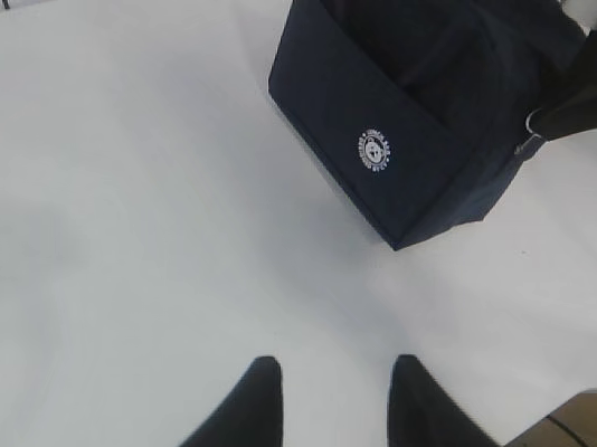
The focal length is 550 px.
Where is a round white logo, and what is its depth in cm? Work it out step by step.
Position in the image: (377, 149)
Opposite edges: (363, 133), (384, 168)
Apparent size = sqrt((384 - 363)^2 + (168 - 133)^2) = 41 px
True size ≈ 3.3 cm
Distance = focal length * true size / apparent size = 550 * 3.3 / 41 = 44.3 cm
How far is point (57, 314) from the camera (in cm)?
43.9
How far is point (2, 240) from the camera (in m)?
0.456
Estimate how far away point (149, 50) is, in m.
0.565
